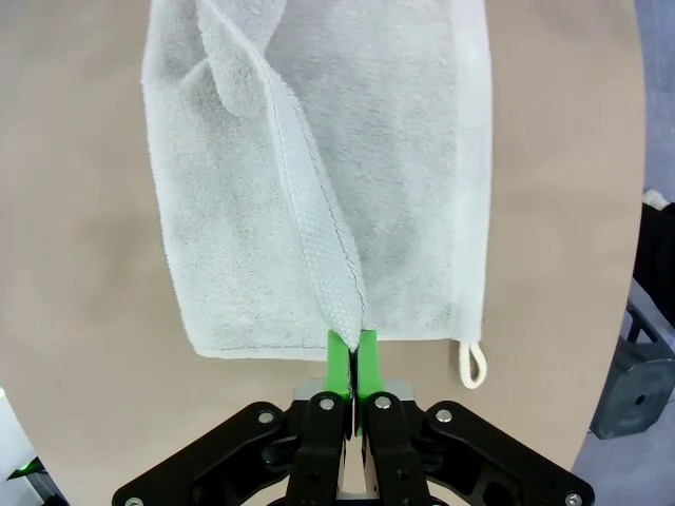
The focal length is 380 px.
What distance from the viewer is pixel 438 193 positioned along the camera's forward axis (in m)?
0.20

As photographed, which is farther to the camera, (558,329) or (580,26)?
(558,329)

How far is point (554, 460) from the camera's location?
0.26 meters

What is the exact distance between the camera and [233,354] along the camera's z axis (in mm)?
242

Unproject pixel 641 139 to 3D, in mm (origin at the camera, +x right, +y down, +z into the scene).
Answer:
(192, -77, 178)

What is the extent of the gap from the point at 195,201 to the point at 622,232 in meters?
0.26

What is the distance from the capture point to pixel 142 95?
0.20 meters

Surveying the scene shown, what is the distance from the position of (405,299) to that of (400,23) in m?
0.16

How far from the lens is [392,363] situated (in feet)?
0.77

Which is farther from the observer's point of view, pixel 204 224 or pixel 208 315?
pixel 208 315

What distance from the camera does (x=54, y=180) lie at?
218 mm

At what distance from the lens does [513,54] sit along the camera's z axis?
0.567 feet

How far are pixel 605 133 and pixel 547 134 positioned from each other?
0.04m

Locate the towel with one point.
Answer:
[316,158]

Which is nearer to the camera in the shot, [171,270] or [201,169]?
[201,169]

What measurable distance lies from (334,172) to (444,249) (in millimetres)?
74

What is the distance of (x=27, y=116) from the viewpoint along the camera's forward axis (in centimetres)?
20.4

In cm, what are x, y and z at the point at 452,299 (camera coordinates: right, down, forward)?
(6.7, 2.3, 21.8)
